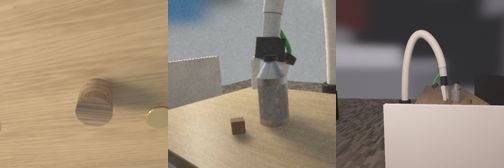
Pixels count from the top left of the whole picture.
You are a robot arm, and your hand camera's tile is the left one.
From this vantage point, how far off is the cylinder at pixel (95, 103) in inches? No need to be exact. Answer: 5 inches, roughly.
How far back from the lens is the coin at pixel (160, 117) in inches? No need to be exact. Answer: The camera is 6 inches from the coin at pixel (160, 117).
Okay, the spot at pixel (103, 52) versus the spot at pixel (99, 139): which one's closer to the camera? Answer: The spot at pixel (103, 52) sits closer.
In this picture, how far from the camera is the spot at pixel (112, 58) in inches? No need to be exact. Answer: It's 5 inches away.
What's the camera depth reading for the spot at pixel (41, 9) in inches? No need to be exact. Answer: It's roughly 5 inches from the lens.
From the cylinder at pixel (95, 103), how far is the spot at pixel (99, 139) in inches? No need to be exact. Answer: Estimated: 3 inches.
